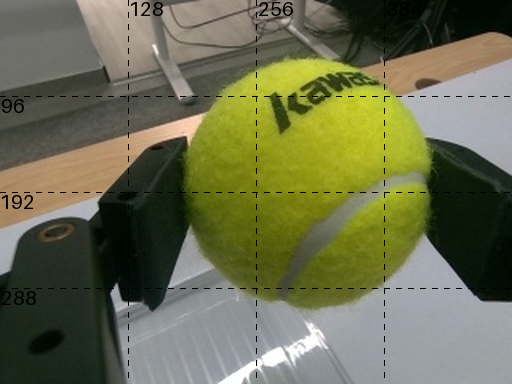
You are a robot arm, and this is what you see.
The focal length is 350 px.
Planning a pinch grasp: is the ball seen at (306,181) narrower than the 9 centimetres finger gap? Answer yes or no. yes
